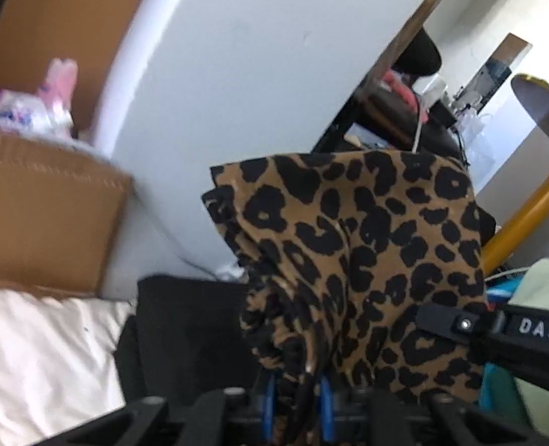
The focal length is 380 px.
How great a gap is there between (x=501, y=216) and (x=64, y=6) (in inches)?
78.33

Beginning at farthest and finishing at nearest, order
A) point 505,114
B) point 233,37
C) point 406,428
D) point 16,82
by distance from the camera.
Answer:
point 505,114 → point 16,82 → point 233,37 → point 406,428

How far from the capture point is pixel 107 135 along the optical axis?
405 millimetres

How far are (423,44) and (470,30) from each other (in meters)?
2.706

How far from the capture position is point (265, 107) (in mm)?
407

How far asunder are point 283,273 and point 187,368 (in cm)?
32.9

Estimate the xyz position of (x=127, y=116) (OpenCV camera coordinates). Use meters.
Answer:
(-0.148, -0.112, 0.351)

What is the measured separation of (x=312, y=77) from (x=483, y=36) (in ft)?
10.569

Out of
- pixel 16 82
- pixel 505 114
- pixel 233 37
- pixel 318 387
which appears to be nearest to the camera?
pixel 318 387

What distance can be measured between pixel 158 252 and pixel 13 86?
1.488 feet

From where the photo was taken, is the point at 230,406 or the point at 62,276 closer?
the point at 230,406

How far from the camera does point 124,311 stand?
46.8cm

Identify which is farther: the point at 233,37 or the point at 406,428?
the point at 233,37

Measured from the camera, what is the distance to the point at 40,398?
0.316m

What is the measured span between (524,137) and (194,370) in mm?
1817

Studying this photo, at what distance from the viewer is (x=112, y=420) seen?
7.5 cm

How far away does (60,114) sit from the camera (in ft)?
1.204

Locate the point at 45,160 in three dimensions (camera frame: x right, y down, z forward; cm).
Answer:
(-23.9, -7.4, 33.6)

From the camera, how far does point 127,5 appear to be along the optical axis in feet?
1.748

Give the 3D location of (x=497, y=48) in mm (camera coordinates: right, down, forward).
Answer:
(1771, -1528, 2443)

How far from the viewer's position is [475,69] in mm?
2692

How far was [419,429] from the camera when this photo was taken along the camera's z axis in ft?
0.260

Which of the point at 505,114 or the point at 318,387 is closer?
the point at 318,387
